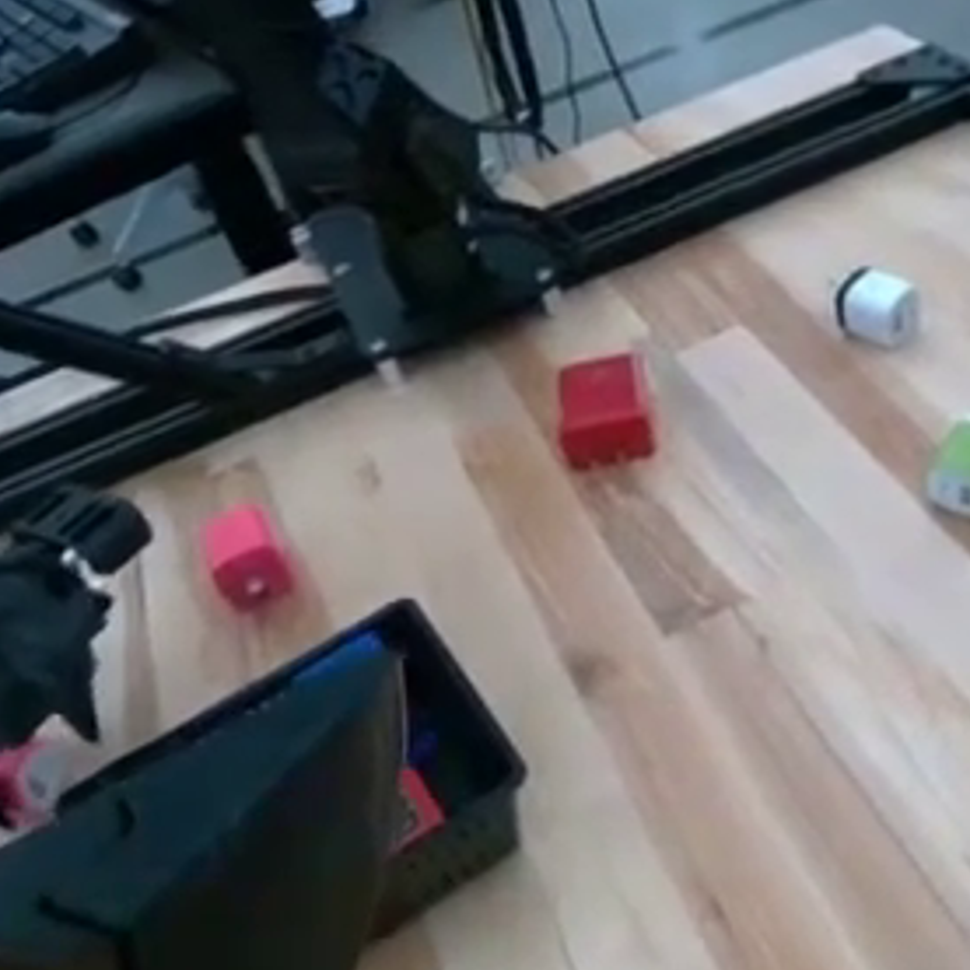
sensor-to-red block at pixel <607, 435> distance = 0.571 m
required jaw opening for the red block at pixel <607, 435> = 0.044 m
